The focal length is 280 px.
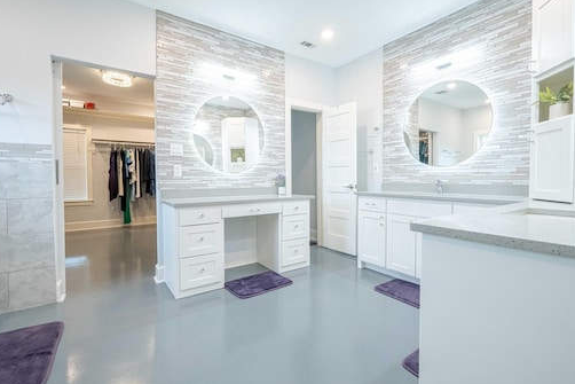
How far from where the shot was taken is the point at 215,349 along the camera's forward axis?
1805 mm

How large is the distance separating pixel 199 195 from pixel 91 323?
1475 millimetres

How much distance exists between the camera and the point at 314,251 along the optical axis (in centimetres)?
400

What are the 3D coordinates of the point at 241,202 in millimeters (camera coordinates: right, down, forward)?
(-467, 100, 2818)

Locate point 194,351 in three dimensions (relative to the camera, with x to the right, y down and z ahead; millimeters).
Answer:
(-588, 1005, 1788)

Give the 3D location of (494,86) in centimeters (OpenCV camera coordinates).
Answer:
(198, -101, 256)

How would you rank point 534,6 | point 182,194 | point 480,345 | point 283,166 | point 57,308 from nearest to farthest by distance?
point 480,345 < point 534,6 < point 57,308 < point 182,194 < point 283,166

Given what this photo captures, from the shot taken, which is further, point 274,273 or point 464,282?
point 274,273

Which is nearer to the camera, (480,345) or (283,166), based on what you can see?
(480,345)

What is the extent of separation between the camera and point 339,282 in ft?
9.32

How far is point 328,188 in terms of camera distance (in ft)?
13.2

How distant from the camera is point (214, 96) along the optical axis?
3218mm

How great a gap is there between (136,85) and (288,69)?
2906mm

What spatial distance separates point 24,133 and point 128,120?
13.3 feet

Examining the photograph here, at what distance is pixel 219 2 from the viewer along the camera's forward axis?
2.69m

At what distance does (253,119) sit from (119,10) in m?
1.68

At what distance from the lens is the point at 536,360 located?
0.70 meters

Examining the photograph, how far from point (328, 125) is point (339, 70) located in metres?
0.95

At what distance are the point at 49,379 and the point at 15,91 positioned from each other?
219cm

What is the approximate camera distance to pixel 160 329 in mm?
2045

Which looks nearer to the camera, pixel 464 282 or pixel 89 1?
pixel 464 282

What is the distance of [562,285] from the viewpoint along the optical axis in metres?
0.66

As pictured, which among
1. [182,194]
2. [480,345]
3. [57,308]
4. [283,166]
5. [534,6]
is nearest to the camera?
[480,345]
